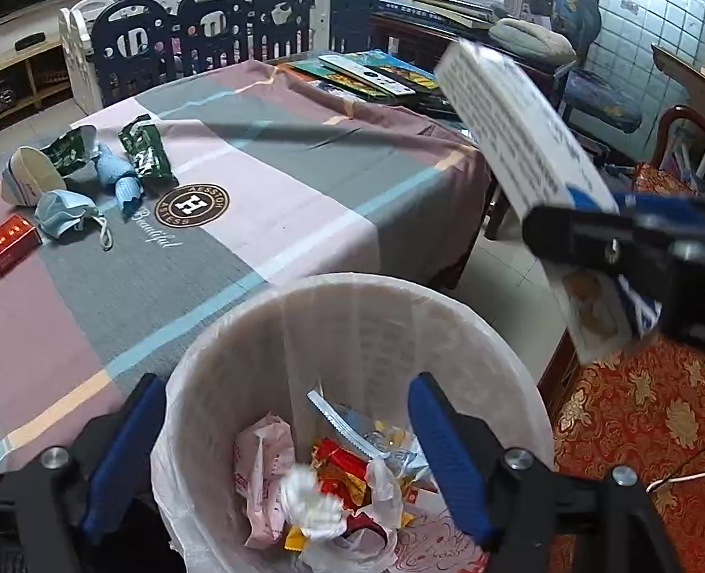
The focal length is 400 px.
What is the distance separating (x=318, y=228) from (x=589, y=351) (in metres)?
0.309

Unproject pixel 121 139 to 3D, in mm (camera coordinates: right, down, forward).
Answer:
(-304, -200, 445)

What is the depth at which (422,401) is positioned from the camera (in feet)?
0.392

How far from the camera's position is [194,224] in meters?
0.381

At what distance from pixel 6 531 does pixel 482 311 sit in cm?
100.4

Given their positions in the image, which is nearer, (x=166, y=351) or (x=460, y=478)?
(x=460, y=478)

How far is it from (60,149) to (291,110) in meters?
0.355

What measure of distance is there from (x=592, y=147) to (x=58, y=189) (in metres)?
2.175

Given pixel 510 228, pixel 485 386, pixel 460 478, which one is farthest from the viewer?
pixel 510 228

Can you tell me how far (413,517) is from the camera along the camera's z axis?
348 mm

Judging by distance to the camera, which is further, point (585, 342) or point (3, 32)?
point (3, 32)

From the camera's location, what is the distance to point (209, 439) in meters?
0.289

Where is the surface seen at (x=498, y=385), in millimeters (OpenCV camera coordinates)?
(122, 80, 307)

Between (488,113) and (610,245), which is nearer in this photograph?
(610,245)

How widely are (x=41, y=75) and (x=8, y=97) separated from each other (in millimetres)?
241

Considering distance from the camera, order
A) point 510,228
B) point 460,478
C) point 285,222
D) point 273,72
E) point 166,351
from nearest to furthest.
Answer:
point 460,478 → point 166,351 → point 285,222 → point 273,72 → point 510,228

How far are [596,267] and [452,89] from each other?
0.100 metres

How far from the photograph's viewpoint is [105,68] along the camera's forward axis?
46.22 inches

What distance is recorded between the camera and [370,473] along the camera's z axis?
0.995 ft

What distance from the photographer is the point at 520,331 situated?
94.3 cm

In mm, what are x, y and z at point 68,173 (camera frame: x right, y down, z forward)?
(-343, -140, 386)

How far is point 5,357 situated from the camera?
24.3 centimetres

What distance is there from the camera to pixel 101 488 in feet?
0.226
